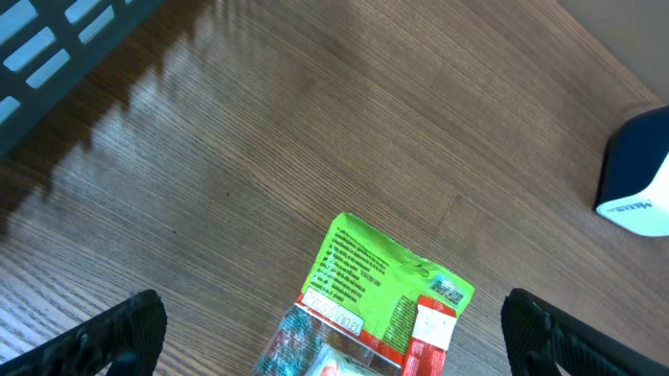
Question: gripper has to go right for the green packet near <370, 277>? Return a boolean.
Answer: true

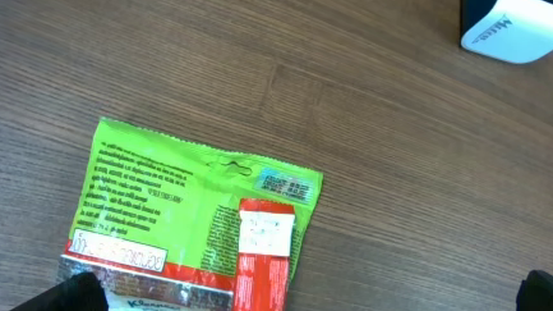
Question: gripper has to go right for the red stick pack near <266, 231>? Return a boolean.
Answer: false

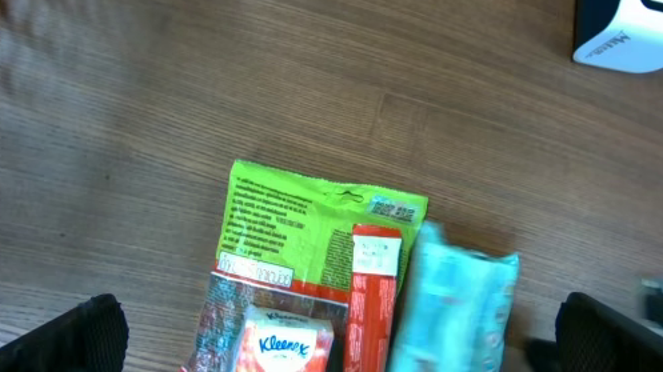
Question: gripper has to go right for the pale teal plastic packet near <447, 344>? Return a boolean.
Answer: true

